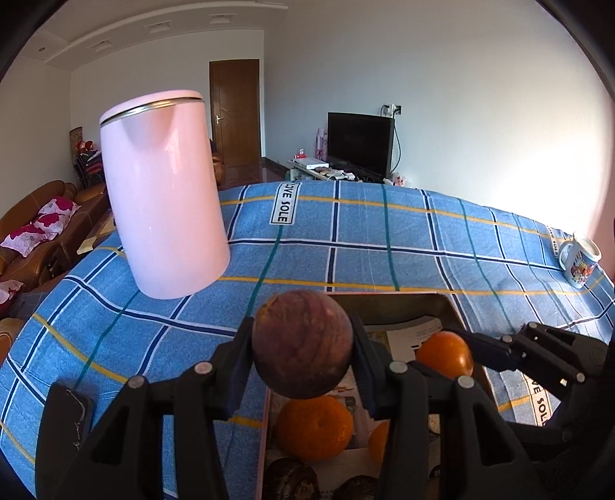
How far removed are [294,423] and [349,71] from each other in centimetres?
234.7

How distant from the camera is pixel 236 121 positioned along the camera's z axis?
137.86 inches

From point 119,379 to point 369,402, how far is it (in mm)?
209

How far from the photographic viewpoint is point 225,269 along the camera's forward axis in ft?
0.94

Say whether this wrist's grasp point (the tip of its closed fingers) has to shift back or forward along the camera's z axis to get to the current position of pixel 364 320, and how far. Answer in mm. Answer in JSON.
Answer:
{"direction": "forward", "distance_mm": 73}

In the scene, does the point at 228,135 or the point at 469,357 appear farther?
the point at 228,135

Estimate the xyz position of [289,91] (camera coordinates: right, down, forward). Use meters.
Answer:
(-0.155, -2.348, 2.596)

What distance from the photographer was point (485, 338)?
3.92 inches

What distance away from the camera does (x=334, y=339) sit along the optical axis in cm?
8.5

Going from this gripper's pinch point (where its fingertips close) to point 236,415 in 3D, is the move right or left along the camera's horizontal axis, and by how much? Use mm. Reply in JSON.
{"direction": "left", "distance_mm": 46}

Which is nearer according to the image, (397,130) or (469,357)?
(469,357)

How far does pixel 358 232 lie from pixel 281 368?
27.5cm

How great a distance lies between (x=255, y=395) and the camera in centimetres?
15.5

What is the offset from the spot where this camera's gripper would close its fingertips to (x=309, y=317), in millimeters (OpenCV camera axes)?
(3, -15, -44)

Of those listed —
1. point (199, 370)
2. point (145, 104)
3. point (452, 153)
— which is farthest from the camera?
point (452, 153)

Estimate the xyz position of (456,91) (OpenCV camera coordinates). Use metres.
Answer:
(0.905, -0.998, 0.860)

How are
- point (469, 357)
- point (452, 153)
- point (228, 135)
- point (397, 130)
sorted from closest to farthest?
point (469, 357) < point (452, 153) < point (397, 130) < point (228, 135)

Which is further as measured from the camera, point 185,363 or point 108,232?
point 108,232

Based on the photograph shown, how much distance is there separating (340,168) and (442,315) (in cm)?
192.8

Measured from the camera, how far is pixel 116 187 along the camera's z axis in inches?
6.53

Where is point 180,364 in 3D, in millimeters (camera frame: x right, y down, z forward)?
(-104, 86, 169)

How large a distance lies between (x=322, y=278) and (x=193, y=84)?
4262 millimetres

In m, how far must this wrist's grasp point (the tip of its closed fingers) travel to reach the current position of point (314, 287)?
0.13

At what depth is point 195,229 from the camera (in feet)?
0.74

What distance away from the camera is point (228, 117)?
11.156ft

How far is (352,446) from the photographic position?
0.398ft

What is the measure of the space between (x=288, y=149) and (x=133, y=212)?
3353 mm
